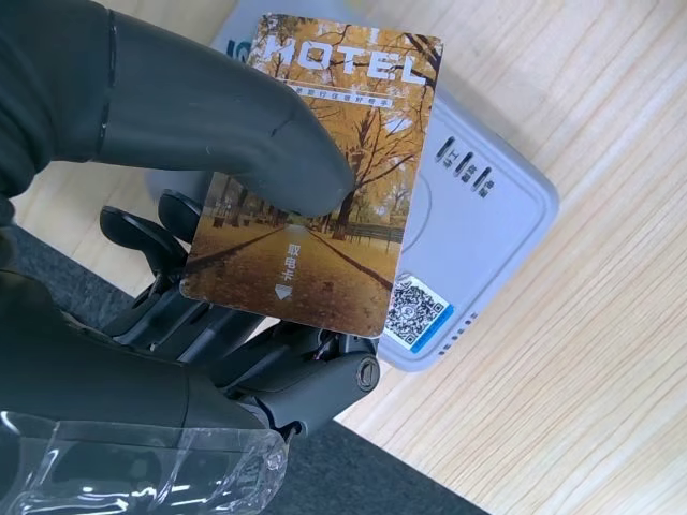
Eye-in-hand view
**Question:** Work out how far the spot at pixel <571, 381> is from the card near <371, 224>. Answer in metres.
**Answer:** 0.145 meters.

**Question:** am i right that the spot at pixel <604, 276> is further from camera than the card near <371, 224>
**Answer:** Yes.

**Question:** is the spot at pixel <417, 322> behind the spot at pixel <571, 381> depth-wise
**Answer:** No.

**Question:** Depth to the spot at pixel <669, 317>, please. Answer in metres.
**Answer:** 0.205 meters.

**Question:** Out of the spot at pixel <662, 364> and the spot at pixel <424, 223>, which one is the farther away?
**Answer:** The spot at pixel <662, 364>.

